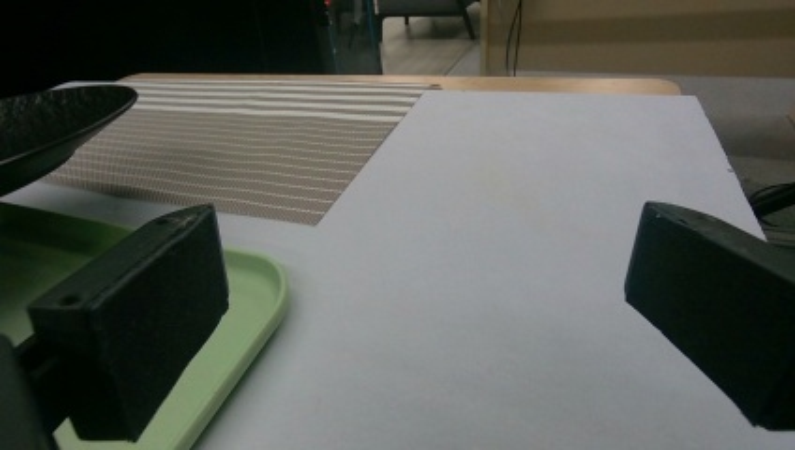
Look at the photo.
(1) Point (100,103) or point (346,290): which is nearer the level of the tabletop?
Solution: point (346,290)
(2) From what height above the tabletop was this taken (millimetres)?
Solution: 148
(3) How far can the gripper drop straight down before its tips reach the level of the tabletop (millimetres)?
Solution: 74
